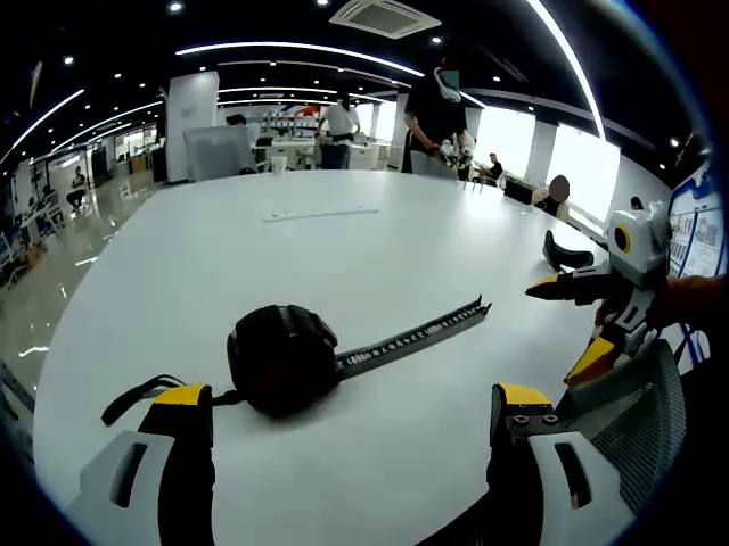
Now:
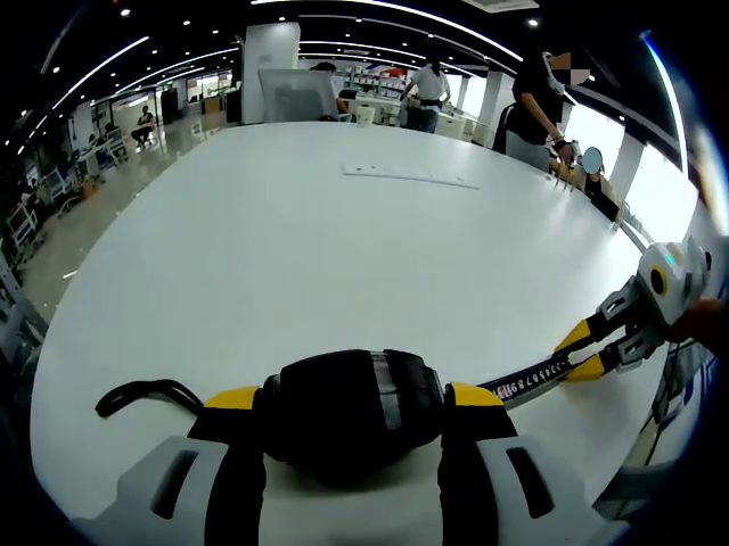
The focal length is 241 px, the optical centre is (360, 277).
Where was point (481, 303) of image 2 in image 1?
[377, 294]
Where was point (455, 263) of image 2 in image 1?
[354, 271]
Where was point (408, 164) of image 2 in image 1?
[316, 203]
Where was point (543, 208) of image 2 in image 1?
[445, 213]
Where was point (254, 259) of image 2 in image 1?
[205, 295]
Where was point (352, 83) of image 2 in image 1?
[268, 128]
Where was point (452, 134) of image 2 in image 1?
[365, 164]
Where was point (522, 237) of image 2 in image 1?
[417, 241]
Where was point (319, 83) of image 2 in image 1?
[237, 137]
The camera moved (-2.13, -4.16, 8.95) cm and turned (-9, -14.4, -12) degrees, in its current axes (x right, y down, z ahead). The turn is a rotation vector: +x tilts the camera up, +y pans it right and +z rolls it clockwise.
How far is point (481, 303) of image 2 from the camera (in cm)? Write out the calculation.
Match in image 1: (377, 294)
Lens distortion: too large to triangulate
Depth by eye ≈ 23.1 cm
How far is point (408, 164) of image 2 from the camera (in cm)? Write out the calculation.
Match in image 1: (316, 203)
Lens distortion: too large to triangulate
Depth by eye ≈ 51.6 cm
